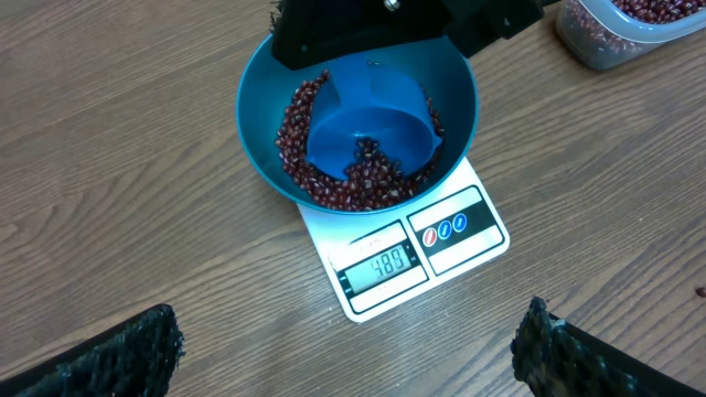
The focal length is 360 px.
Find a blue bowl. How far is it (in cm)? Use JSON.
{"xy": [430, 60], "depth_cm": 28.2}
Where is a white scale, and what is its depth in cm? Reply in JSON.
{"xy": [393, 253], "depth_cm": 29.9}
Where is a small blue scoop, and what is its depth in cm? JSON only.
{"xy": [371, 99], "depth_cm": 21.9}
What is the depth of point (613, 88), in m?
0.358
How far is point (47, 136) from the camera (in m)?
0.362
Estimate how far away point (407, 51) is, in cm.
29.0
